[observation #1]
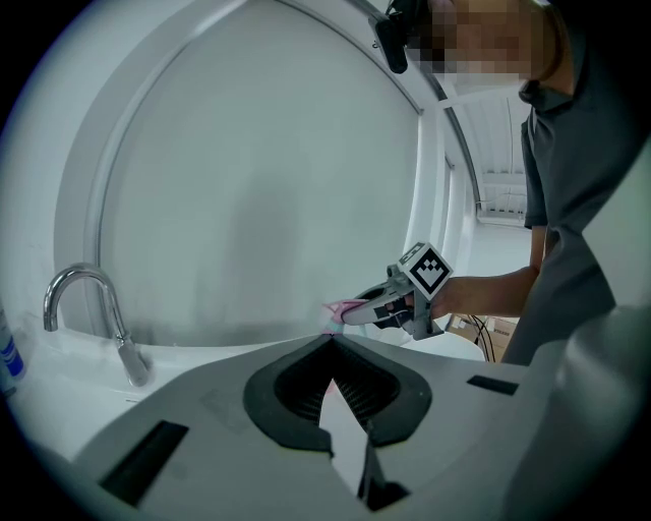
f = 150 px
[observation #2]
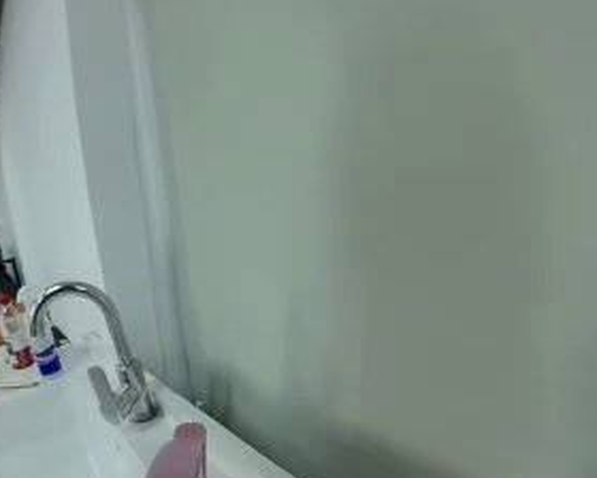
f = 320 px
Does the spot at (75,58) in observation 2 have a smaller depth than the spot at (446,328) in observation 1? yes
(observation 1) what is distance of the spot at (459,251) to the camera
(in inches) 61.6 in
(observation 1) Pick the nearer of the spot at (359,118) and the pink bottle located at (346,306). the pink bottle located at (346,306)
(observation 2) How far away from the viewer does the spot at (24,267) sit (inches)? 88.3 in
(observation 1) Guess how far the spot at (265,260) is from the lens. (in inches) 21.6 in
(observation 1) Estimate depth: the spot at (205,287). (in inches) 17.1 in
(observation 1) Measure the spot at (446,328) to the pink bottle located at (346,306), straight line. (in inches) 116.3 in
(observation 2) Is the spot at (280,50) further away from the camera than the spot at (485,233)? yes
